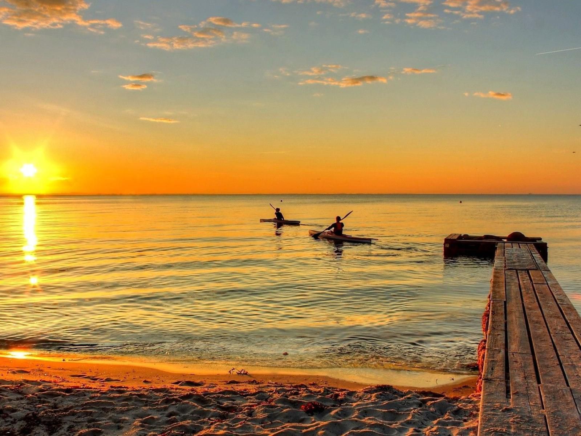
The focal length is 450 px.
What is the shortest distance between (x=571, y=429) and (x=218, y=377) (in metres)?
6.03

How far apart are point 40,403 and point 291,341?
18.7 feet

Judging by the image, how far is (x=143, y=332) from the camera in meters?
11.7

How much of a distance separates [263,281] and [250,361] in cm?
950

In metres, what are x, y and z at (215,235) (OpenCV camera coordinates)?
(-7.05, 1.68, 41.69)

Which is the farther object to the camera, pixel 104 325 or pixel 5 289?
pixel 5 289

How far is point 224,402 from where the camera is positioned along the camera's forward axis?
6.62 meters

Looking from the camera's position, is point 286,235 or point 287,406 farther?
point 286,235

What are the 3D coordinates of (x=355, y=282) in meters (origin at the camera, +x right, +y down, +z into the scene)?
(2.74, 2.71, 18.86)

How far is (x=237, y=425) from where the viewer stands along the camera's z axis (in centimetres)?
575

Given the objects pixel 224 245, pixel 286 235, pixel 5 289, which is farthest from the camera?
pixel 286 235

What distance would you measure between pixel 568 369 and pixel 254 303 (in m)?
10.5

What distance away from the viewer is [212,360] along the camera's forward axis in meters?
9.59

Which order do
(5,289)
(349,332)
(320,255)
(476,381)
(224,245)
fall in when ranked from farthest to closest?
1. (224,245)
2. (320,255)
3. (5,289)
4. (349,332)
5. (476,381)

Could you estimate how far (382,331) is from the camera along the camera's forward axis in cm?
1166

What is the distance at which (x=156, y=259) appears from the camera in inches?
1000

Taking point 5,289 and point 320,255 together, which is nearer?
point 5,289

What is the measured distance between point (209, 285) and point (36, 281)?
25.1ft

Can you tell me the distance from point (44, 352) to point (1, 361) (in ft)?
3.01

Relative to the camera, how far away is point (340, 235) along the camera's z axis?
33312 millimetres

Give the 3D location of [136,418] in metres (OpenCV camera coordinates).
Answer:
(-2.08, 2.71, 6.02)

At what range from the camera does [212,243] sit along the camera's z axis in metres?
35.0

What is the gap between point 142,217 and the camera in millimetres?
76000
